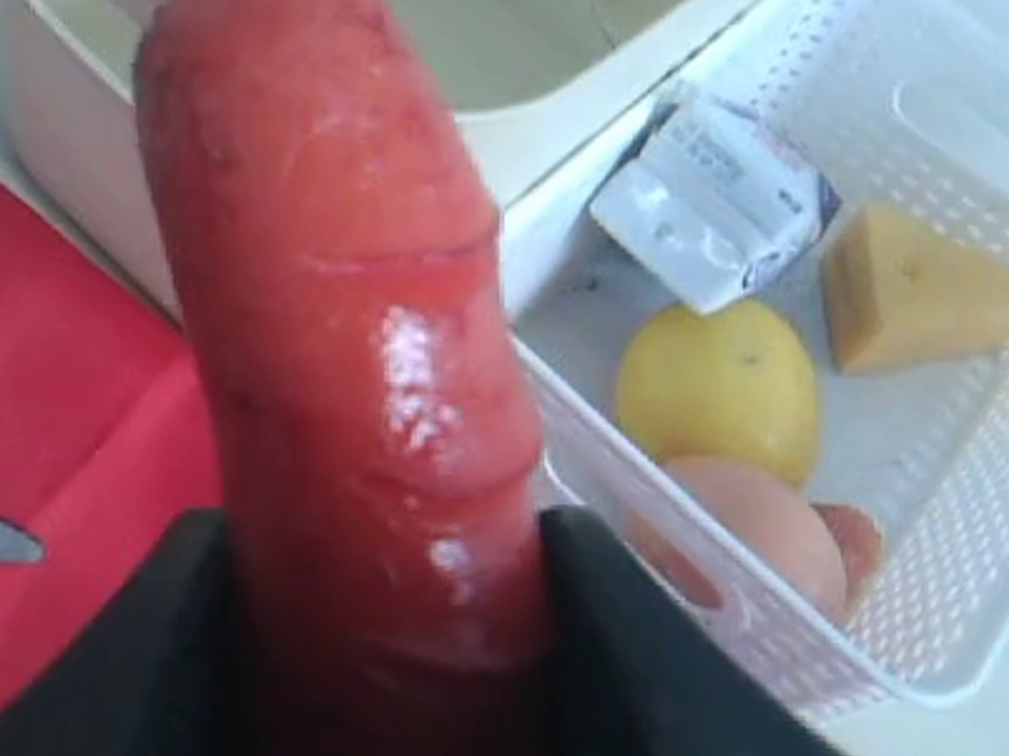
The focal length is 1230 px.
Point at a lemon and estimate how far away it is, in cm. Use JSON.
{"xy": [716, 390], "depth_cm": 34.2}
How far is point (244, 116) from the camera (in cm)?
9.1
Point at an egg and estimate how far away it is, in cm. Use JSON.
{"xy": [786, 526], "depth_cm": 30.8}
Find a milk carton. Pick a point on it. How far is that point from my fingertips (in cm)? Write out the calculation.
Where the fingertips would meet: at (394, 602), depth ≈ 12.0 cm
Milk carton: at (716, 202), depth ≈ 33.9 cm
Forward = object depth - fingertip depth = 33.9 - 12.0 = 21.9 cm
Right of the fingertips ≈ 9.1 cm
Down from the fingertips ≈ -4.8 cm
Straight-line distance = √(forward² + right² + down²) = √(21.9² + 9.1² + (-4.8)²) = 24.2 cm
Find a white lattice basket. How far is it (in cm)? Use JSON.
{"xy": [987, 355], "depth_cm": 43.6}
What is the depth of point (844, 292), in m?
0.416
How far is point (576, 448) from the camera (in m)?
0.301
